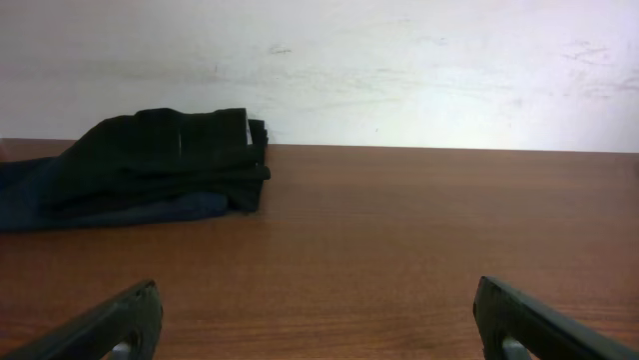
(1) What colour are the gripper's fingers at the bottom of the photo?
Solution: The gripper's fingers are black.
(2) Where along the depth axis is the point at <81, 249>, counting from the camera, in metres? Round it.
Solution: 0.35 meters
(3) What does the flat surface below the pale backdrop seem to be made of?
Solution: Wood, or something wood-look
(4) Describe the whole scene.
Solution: A brown tabletop stretches across the view, with a pale, faintly marked surface behind it. Some folded dark cloth, black and navy, lies on the left side. Two gripper fingers poke in at the lower corners, and the middle of the table is empty.
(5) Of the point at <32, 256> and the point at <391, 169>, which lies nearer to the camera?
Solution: the point at <32, 256>
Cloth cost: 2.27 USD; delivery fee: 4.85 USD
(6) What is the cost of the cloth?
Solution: 2.27 USD
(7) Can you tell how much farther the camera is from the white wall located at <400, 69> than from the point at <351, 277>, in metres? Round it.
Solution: 0.23 meters
